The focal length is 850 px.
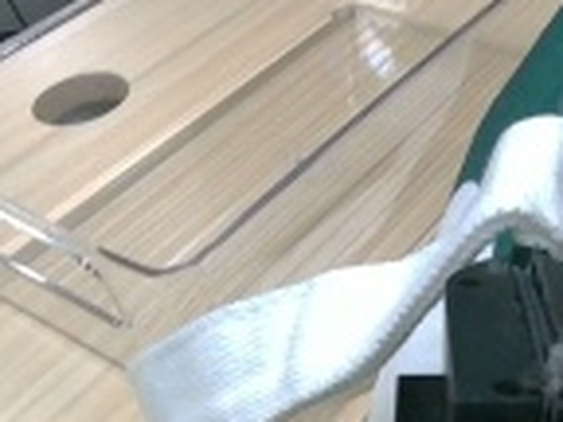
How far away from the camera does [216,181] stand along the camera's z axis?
395 millimetres

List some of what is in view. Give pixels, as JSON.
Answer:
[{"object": "white strap", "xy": [295, 349]}]

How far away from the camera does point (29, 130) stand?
0.46 m

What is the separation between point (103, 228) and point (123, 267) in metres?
0.14

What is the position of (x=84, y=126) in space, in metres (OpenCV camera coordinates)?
(-0.094, -0.041, 0.451)

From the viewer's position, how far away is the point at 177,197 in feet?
1.28

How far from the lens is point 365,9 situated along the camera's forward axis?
495 mm

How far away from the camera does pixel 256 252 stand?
265 millimetres

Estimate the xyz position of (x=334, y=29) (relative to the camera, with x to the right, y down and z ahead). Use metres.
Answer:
(0.031, -0.101, 0.484)

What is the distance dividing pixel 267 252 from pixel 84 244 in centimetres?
5.4

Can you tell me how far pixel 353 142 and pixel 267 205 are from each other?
4.7 cm

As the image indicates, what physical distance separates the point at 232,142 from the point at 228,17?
0.13 m

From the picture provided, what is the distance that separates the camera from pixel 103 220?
1.276 ft

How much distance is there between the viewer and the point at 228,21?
1.677 feet

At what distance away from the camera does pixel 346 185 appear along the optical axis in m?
0.31
